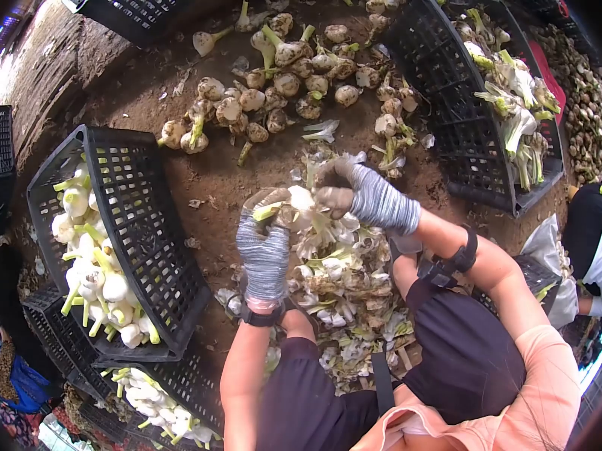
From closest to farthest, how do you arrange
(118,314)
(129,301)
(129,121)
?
(118,314), (129,301), (129,121)

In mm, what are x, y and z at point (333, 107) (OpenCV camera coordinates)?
(69, -247, 435)

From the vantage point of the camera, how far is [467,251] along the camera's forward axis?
0.836 feet

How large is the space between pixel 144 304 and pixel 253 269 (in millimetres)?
205

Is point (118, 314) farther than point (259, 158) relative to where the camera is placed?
No

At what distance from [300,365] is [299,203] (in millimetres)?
259

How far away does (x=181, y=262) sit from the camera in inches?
18.32

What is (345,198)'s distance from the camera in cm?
25.7

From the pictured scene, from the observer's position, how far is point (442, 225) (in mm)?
256

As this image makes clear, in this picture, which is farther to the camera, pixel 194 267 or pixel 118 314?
pixel 194 267

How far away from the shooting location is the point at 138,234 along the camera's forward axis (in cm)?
34.7

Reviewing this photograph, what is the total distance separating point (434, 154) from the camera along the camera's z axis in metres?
0.47

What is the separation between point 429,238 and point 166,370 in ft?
2.03

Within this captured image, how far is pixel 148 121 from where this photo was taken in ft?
1.41

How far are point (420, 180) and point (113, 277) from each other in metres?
0.66

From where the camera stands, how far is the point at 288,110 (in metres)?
0.43

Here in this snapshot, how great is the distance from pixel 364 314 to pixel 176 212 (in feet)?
1.70

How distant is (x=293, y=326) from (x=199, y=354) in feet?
1.14

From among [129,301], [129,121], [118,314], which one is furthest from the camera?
[129,121]

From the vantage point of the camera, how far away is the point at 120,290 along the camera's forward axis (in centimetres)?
27.0

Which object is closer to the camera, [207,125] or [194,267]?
[207,125]

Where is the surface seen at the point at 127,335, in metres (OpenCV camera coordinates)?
(-0.323, 0.205, 0.305)

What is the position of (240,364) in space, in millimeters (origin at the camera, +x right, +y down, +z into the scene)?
(-89, 210, 294)
